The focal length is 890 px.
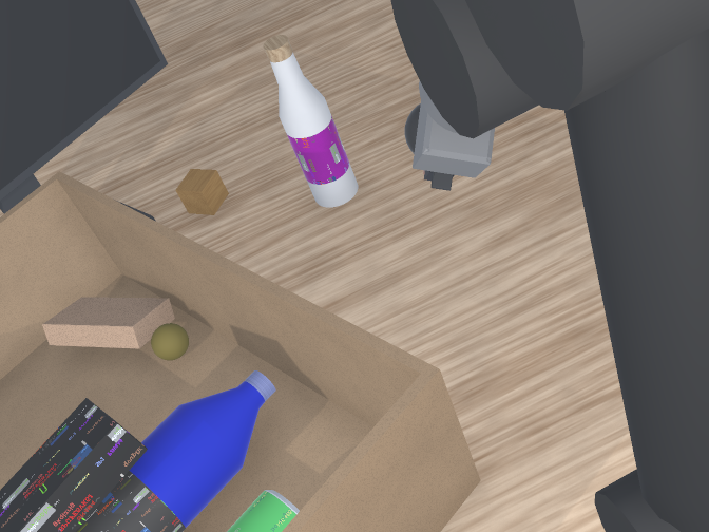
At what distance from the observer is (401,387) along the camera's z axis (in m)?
0.756

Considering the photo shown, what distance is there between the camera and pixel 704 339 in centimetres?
44.2

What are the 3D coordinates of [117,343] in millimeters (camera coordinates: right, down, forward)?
(-270, 89, 1022)

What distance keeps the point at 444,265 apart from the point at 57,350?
0.491 metres

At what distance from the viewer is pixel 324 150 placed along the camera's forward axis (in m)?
1.092

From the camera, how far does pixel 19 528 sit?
2.476ft

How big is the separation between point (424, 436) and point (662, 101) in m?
0.422

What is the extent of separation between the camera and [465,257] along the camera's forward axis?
3.346 feet

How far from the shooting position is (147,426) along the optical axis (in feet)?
3.208

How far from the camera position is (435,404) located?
0.713m

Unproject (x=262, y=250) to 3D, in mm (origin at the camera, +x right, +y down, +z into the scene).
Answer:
(-117, -19, 1134)

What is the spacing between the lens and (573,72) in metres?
0.325

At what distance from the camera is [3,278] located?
3.482 ft

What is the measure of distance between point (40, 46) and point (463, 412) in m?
0.689

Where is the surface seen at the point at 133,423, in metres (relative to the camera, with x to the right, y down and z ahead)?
(-0.244, 0.174, 0.987)
